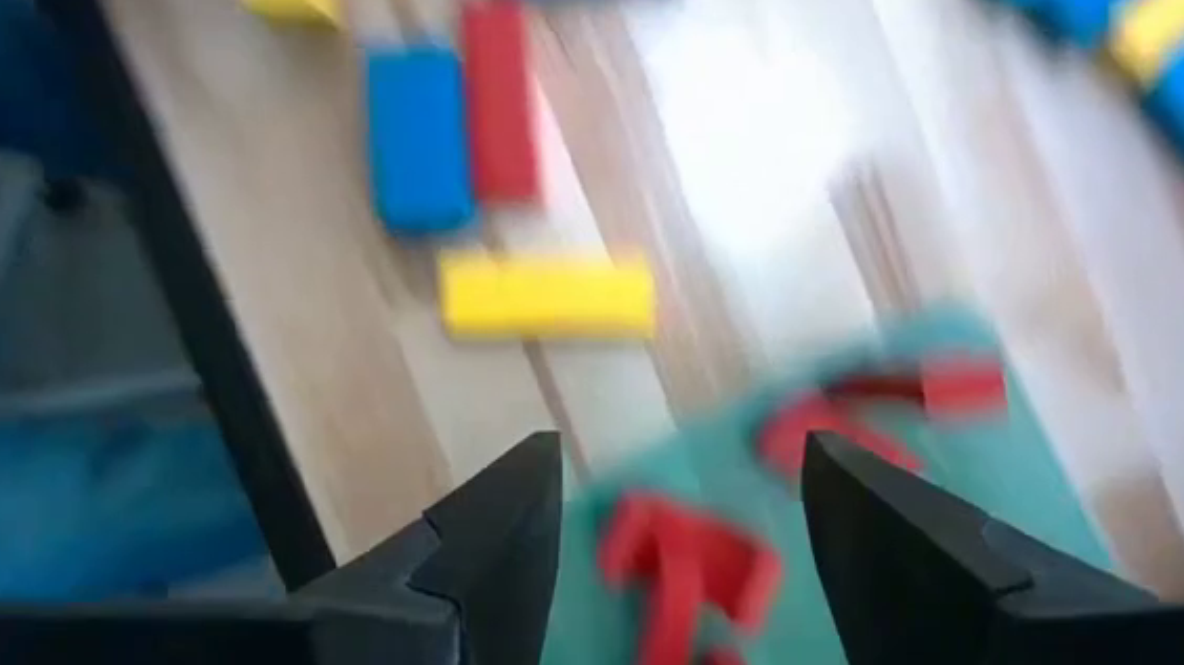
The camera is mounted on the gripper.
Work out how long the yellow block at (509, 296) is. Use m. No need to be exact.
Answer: 0.08 meters
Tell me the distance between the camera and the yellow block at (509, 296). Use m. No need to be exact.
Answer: 0.25 meters
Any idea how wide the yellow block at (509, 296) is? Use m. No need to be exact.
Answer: 0.03 meters
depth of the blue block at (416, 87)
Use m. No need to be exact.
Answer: 0.23 meters
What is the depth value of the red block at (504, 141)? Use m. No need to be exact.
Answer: 0.24 meters
